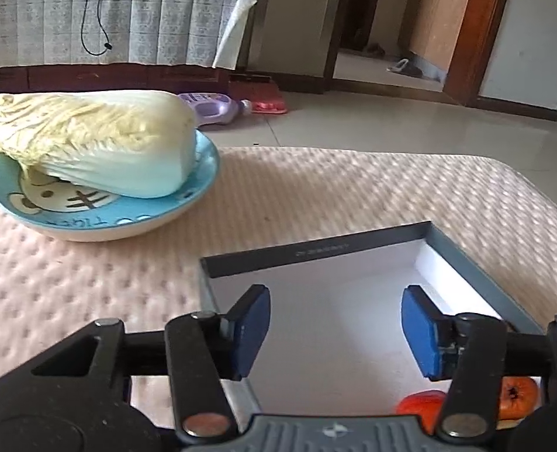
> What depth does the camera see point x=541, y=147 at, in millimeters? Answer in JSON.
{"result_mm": 2168}
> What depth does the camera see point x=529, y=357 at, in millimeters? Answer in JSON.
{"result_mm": 85}
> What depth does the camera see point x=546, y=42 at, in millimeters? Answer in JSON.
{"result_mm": 2298}
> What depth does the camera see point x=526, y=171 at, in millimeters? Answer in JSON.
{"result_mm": 1846}
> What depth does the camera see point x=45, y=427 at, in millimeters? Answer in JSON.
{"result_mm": 59}
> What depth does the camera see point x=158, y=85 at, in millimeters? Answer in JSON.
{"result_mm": 1596}
